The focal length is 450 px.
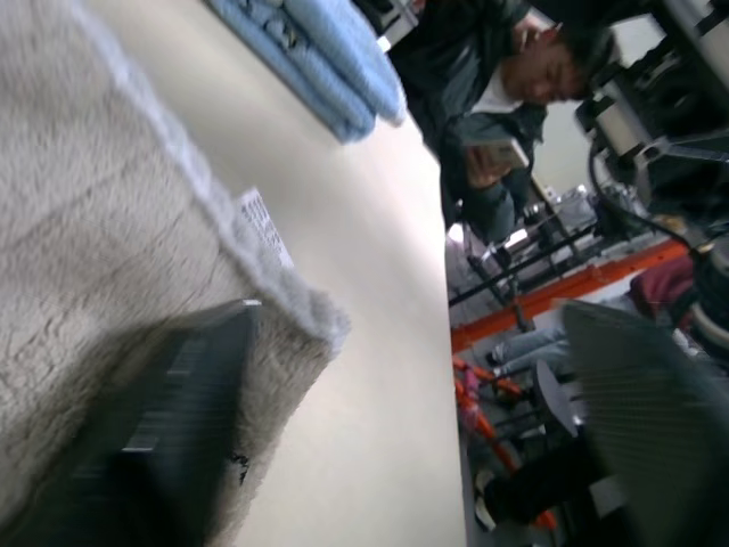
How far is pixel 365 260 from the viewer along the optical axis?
0.256 meters

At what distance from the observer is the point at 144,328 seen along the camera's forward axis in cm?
8.6

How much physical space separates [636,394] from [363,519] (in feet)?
0.346

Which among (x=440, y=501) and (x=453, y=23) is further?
(x=453, y=23)

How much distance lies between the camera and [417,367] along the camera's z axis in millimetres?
242

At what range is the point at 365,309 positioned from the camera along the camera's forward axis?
0.225 meters

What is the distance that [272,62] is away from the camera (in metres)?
0.270

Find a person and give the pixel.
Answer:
(514, 81)

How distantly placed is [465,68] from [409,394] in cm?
93.1

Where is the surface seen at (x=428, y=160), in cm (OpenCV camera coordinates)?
(9.3, -16.3, 63.1)

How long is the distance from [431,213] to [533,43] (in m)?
0.736

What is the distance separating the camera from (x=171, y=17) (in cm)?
21.0

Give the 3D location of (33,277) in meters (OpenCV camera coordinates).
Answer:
(-0.054, 0.000, 0.073)

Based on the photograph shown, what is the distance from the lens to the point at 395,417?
19.7 centimetres

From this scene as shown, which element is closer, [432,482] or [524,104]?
[432,482]

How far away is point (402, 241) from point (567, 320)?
23.5 cm

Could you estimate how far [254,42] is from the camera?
261 mm

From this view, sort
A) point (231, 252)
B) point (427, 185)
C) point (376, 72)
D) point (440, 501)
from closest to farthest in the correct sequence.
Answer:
point (231, 252) → point (440, 501) → point (376, 72) → point (427, 185)
